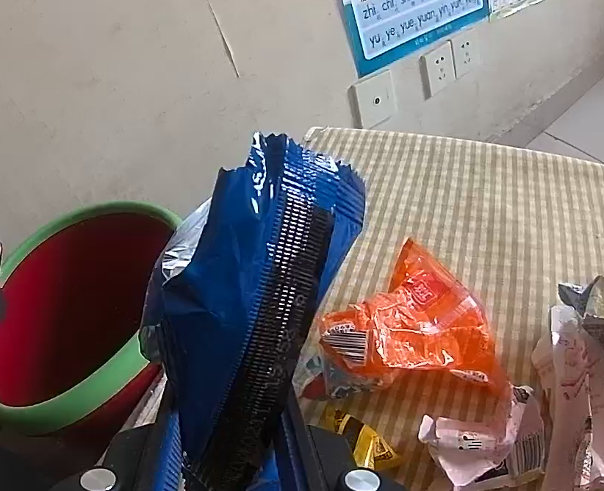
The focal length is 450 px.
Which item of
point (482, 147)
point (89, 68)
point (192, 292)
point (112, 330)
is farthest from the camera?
point (112, 330)

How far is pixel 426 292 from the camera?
0.911 ft

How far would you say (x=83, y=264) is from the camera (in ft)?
1.51

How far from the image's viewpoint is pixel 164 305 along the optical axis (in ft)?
0.31

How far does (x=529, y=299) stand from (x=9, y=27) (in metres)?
0.54

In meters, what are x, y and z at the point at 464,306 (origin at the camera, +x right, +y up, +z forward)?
(0.102, -0.035, 0.268)

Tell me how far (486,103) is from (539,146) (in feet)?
0.95

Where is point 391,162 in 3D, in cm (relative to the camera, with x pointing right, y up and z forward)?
(8.6, 7.8, 41.9)

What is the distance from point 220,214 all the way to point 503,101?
1067 millimetres

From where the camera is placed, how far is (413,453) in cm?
23.1

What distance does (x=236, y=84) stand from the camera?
1.877ft

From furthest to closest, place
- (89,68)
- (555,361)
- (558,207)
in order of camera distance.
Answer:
(89,68), (558,207), (555,361)

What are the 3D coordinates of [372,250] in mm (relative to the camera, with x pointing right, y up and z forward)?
(55, -3, 348)

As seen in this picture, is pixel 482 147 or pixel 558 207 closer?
pixel 558 207

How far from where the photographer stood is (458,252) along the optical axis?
1.080ft

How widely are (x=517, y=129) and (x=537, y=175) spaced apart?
0.80 metres

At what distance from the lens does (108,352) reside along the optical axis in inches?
20.20

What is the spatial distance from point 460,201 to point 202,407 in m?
0.32

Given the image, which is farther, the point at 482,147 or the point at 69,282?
the point at 69,282

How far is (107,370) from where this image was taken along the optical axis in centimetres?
27.2

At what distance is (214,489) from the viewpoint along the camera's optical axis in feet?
0.32

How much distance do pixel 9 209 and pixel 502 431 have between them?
1.767 feet

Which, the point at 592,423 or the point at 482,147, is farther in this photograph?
the point at 482,147
